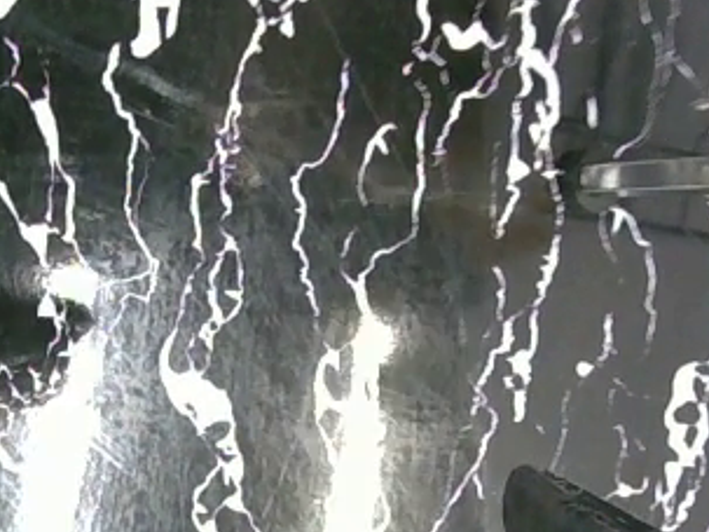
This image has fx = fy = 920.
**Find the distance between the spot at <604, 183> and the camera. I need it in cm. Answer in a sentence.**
The image puts the spot at <604, 183> at a depth of 33.6 cm.

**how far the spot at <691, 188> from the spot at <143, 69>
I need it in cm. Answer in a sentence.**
Measured in 3D, the distance from the spot at <691, 188> to the spot at <143, 69> is 17.5 cm.

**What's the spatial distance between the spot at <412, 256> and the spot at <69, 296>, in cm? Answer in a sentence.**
The spot at <412, 256> and the spot at <69, 296> sit about 11.9 cm from each other.

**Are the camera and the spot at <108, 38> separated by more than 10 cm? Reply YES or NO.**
YES.

